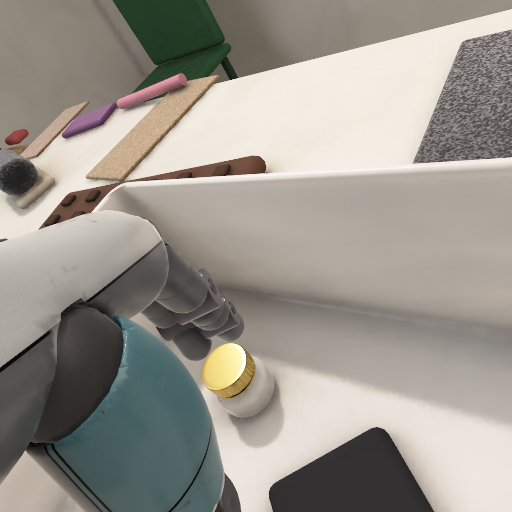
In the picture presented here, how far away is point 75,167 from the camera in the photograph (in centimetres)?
119.1

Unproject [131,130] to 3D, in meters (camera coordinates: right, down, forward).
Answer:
(-0.334, -0.337, 1.145)

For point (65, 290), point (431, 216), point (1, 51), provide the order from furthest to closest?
1. point (1, 51)
2. point (431, 216)
3. point (65, 290)

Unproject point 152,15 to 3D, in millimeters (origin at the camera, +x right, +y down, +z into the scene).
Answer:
(-578, -1343, 2380)

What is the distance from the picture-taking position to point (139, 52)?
3.211m

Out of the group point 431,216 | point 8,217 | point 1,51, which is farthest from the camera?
point 1,51

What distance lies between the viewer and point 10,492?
402 millimetres

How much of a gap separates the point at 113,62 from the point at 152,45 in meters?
0.758

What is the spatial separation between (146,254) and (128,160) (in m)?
0.943

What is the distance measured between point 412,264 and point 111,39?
3.424 meters

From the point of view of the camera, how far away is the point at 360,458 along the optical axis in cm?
32.5

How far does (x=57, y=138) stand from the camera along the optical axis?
1.489 metres

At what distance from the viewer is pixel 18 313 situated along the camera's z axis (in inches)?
3.17

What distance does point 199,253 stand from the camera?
0.507 metres

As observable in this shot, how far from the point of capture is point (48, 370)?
80mm

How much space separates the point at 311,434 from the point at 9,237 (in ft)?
3.229

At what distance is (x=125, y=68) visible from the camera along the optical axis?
3235 mm

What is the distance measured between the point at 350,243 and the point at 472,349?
137 millimetres

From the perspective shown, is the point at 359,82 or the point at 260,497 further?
the point at 359,82

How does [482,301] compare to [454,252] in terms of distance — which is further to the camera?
[482,301]

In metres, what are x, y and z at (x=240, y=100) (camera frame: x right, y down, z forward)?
(-0.035, -0.351, 0.962)

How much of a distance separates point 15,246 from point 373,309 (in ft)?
1.233

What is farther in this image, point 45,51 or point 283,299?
point 45,51
